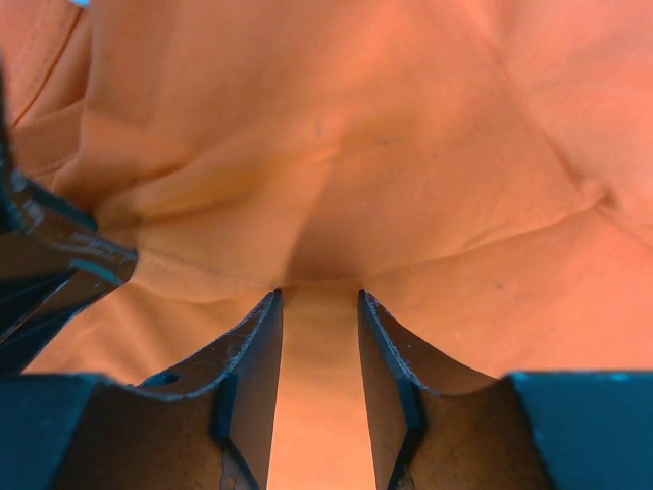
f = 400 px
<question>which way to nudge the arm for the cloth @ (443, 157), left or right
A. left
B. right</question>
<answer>B.</answer>
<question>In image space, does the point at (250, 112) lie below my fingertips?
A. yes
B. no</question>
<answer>B.</answer>
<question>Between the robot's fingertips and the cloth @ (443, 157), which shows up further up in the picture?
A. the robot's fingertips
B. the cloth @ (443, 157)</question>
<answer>B.</answer>
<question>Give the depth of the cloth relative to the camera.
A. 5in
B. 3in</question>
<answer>A.</answer>
